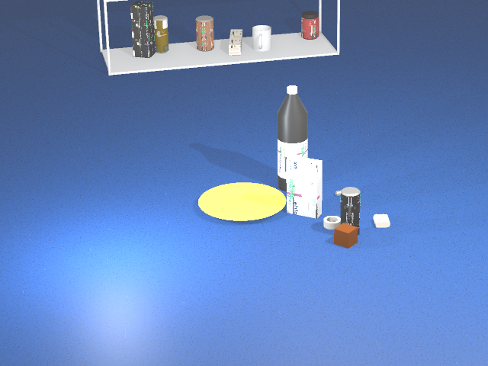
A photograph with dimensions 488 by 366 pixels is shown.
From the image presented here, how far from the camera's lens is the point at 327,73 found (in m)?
4.81

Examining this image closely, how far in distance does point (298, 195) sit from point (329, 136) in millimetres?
577

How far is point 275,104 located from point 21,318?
1536mm

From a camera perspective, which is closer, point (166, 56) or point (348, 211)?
point (348, 211)

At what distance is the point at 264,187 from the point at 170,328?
2.607 ft

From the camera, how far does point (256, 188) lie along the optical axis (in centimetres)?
391.1

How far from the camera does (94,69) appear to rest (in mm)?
4899

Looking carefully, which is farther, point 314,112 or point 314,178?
point 314,112

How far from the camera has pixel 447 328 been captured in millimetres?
3209

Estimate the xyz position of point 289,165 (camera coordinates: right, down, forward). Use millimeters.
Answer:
(126, -48, 3724)

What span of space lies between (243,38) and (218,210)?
1499mm

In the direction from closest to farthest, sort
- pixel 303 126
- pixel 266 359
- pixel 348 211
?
pixel 266 359, pixel 348 211, pixel 303 126

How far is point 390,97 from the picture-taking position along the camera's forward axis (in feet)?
15.03

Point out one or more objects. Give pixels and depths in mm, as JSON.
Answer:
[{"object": "bottle", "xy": [290, 133], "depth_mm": 3836}, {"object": "can", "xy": [350, 207], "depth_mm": 3597}]

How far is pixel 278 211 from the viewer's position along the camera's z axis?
375.9 centimetres

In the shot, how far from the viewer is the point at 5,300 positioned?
3372mm

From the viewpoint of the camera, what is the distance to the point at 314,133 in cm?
430.8

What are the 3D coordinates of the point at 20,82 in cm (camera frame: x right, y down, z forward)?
(-79.9, -35.9, 478.4)
